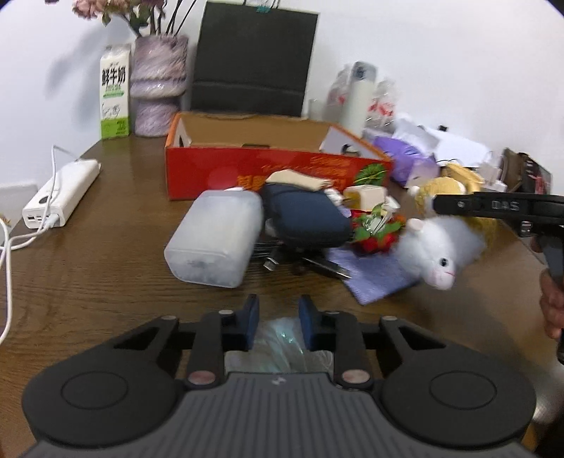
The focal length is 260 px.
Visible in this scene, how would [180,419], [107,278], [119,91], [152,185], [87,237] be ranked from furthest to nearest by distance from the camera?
[119,91]
[152,185]
[87,237]
[107,278]
[180,419]

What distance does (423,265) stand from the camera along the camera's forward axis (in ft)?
0.643

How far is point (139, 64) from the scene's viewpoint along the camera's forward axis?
41.1cm

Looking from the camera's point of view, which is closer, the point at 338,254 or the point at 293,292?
the point at 293,292

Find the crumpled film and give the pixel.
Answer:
(282,347)

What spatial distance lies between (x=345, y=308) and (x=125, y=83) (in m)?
0.615

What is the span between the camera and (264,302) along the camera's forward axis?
21.0 cm

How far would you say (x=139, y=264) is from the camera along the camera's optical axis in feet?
0.714

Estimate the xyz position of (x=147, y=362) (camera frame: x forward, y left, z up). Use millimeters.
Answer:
(60, 37, -35)

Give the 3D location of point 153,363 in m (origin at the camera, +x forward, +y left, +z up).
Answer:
(0.062, 0.036, -0.036)

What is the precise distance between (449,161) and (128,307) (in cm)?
85.4

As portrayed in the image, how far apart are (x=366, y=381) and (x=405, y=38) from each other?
2.848 ft

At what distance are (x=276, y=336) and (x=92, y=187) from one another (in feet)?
1.097

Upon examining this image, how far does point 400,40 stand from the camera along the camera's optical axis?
55.5 centimetres

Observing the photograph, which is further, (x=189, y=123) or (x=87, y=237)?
(x=189, y=123)

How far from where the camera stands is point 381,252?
0.924ft

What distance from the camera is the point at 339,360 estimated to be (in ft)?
0.225

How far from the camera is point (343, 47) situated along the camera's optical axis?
562mm

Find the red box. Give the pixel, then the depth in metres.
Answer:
(247, 169), 0.316 metres
